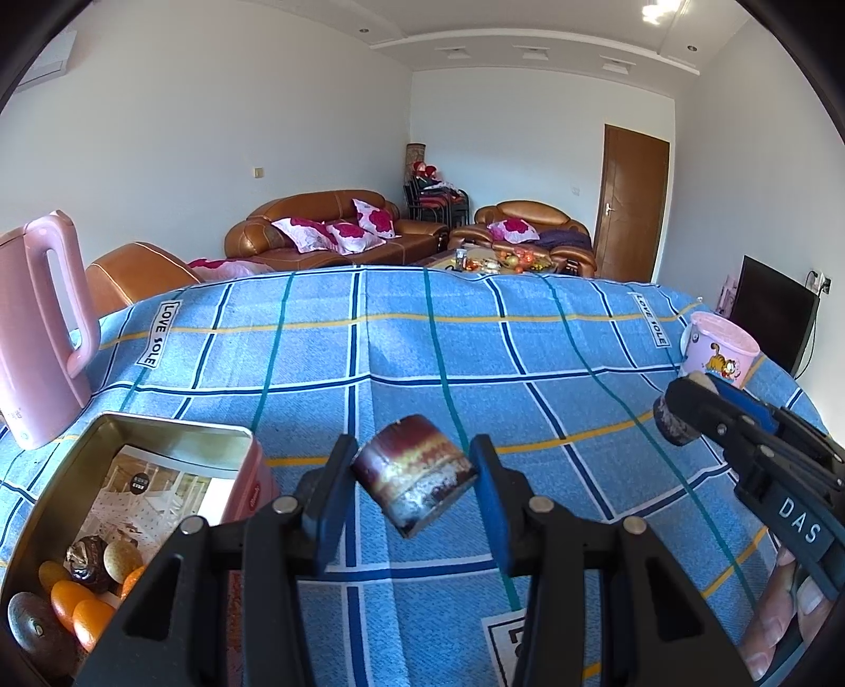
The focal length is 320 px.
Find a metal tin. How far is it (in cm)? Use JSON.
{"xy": [412, 471], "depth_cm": 9.1}
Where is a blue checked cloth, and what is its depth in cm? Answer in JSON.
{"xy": [555, 365], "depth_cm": 29.7}
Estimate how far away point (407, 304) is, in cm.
33.0
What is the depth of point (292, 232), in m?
2.008
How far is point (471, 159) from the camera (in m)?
3.544
